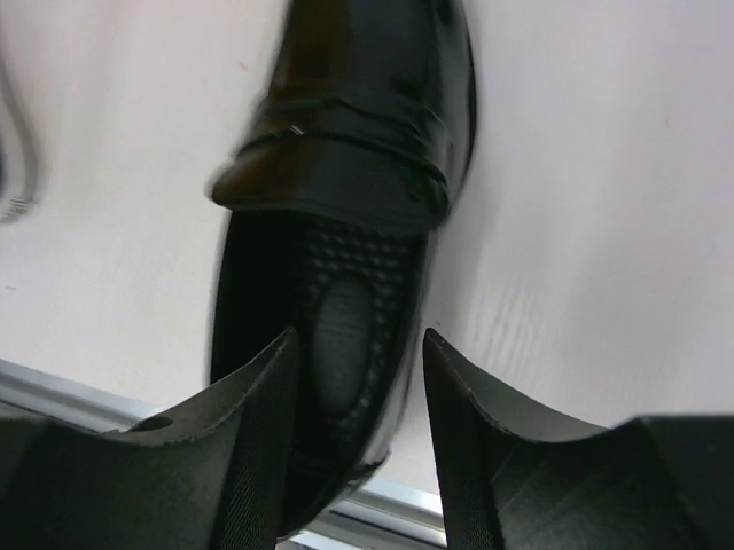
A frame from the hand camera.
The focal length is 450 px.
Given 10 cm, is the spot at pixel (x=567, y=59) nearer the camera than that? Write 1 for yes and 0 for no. 0
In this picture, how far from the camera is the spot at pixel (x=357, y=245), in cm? roughly 20 cm
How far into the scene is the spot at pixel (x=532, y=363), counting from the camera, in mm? roughly 229 mm
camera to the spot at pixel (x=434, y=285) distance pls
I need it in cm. roughly 23 cm
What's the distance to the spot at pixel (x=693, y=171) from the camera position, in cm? roughly 21 cm
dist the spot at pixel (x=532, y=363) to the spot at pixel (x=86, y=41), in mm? roughly 310 mm
